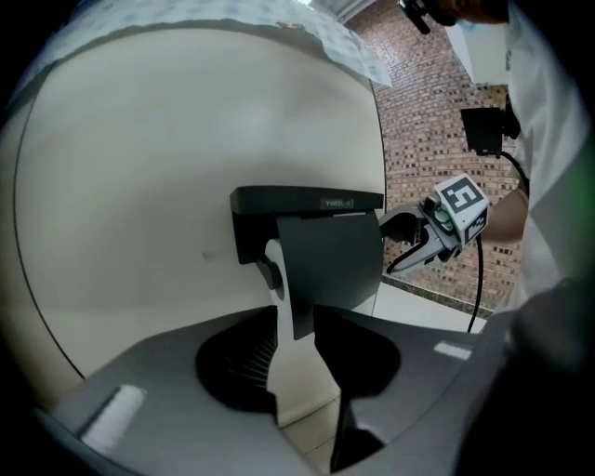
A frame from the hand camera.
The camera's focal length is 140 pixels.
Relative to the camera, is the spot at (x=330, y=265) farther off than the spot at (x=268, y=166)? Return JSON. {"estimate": false}
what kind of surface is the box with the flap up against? plain off-white surface
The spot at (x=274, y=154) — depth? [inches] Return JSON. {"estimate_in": 7.4}
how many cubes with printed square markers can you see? just one
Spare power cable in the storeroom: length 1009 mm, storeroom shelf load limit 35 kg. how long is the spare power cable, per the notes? The spare power cable is 1009 mm long.
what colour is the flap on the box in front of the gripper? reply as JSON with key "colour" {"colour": "black"}
